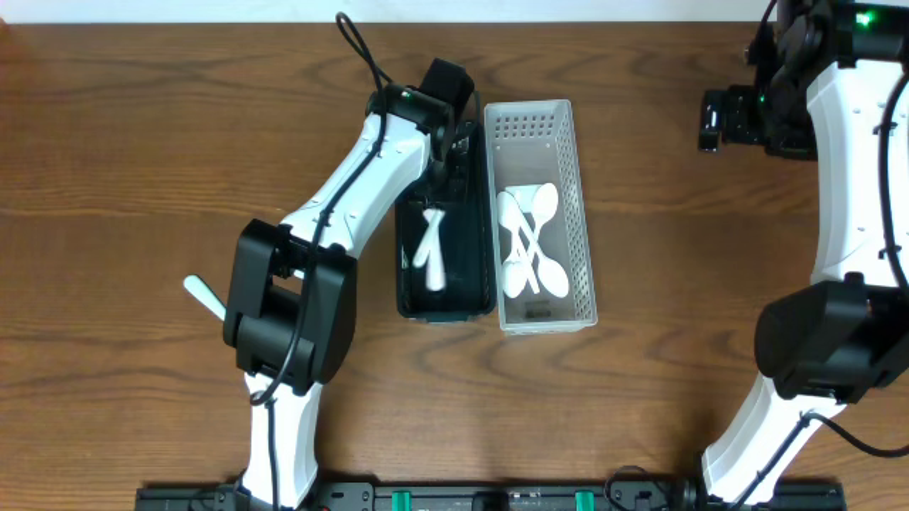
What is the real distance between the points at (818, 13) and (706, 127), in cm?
19.3
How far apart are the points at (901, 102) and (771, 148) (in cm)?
20.1
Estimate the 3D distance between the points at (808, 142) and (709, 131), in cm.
9.9
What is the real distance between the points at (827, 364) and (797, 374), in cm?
2.3
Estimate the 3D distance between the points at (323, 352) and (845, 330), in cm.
38.7
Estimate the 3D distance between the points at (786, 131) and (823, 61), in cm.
14.6
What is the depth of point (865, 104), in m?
0.492
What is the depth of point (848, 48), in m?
0.503
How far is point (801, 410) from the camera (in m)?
0.551
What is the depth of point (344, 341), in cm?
55.2
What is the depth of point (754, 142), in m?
0.684
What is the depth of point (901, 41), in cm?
50.3
